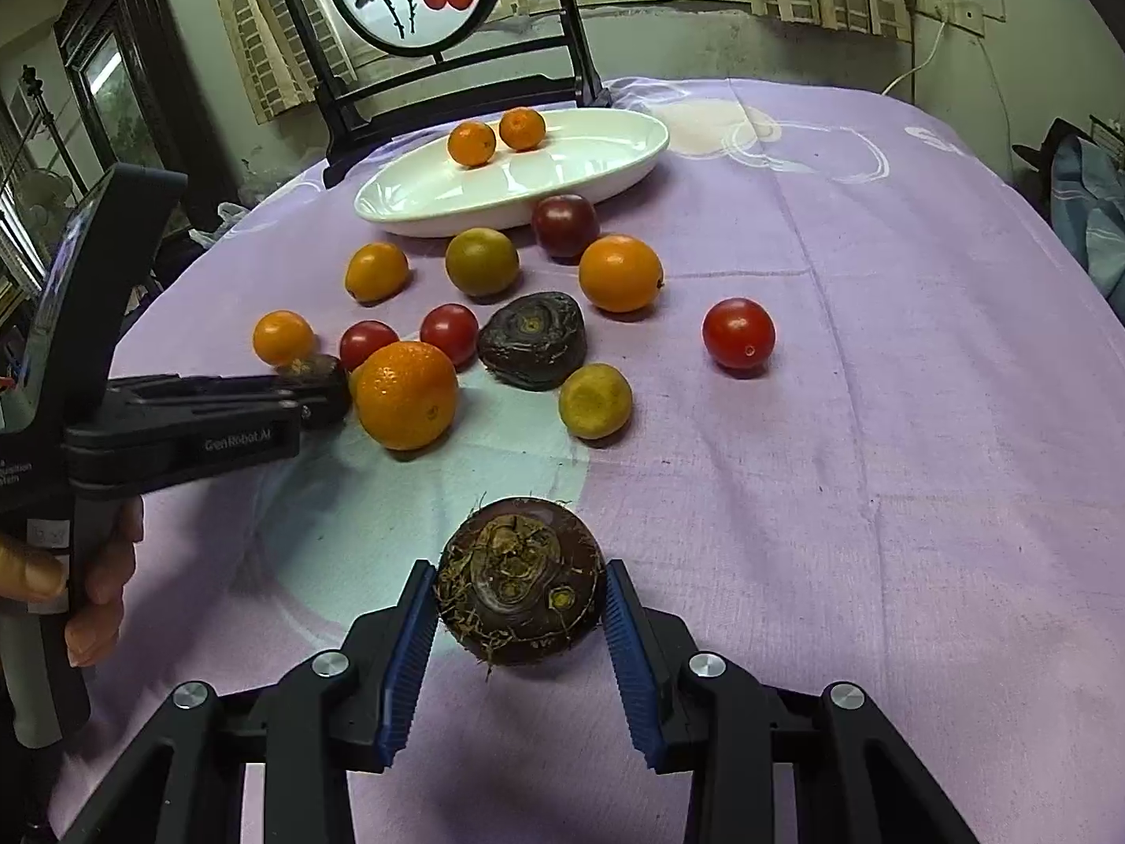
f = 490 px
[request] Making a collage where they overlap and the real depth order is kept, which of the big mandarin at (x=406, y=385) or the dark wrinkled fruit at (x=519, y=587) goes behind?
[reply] the big mandarin
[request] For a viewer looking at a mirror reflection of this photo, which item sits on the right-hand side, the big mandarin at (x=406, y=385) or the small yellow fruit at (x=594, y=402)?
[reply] the big mandarin
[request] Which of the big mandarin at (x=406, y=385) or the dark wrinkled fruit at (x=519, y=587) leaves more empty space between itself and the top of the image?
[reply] the dark wrinkled fruit
